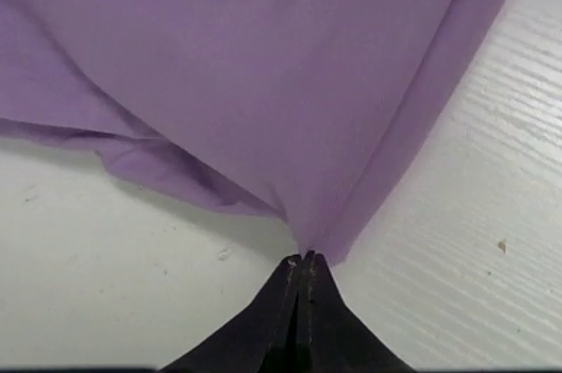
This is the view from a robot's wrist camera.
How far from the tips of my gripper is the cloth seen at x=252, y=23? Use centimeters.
8.8

